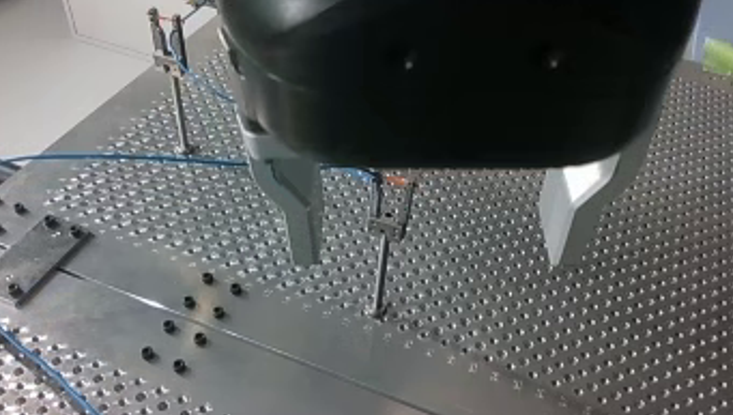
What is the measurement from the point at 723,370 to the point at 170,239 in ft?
1.749

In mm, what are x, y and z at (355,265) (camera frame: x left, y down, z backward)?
(11, 57, -645)

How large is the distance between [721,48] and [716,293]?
0.549 metres

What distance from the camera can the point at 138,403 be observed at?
1.718 feet

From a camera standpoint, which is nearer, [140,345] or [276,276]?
[140,345]

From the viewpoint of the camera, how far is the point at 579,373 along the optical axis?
57.5 cm

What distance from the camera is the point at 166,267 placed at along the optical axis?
2.052 ft

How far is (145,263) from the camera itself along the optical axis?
628 millimetres

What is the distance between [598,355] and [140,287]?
422 millimetres

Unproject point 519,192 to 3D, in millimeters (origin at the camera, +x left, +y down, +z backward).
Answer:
(-175, -17, -744)

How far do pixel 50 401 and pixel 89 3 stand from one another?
1822 millimetres

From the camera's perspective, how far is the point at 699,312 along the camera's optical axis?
634mm

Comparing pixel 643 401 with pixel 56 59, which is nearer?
pixel 643 401

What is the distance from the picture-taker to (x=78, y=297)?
1.946ft

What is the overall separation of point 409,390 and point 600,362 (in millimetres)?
178

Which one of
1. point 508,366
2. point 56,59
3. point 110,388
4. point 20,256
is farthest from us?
point 56,59

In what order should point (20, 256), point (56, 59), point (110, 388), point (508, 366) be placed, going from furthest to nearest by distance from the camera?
1. point (56, 59)
2. point (20, 256)
3. point (508, 366)
4. point (110, 388)

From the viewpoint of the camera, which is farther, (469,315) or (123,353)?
(469,315)

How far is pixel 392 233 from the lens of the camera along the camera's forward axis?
520 millimetres

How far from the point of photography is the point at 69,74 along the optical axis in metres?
2.029

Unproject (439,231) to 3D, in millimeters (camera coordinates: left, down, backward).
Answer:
(-77, 25, -688)

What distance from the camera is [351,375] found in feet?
1.824

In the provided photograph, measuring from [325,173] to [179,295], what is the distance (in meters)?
0.222
